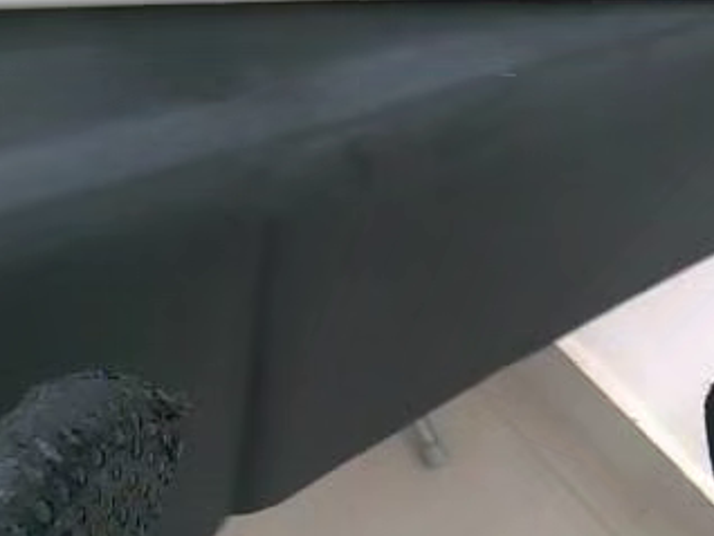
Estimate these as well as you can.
How far off is the spot at pixel 207,153 from whoever took this picture in centimeters? Roughly is fine. -> 17 cm.
What is the depth value of the spot at pixel 632,57 in centimeters? Roughly is fine. -> 25 cm.
How far is the spot at pixel 207,153 from the spot at pixel 632,57 in centimeters? Roughly is fine. -> 13 cm.
